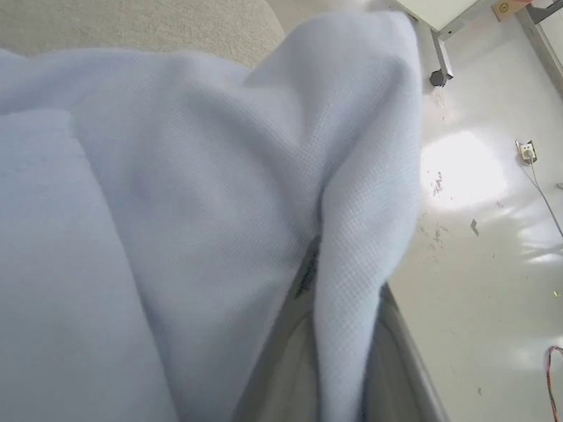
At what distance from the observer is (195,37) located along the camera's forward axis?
26.6cm

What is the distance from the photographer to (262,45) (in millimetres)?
317

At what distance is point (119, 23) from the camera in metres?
0.231

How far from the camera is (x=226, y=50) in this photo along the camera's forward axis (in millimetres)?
280

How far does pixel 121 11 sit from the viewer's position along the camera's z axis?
0.773 feet

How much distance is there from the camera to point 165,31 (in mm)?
251

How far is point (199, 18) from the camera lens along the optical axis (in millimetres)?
277

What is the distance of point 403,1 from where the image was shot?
1.092 m

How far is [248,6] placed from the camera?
1.082 feet
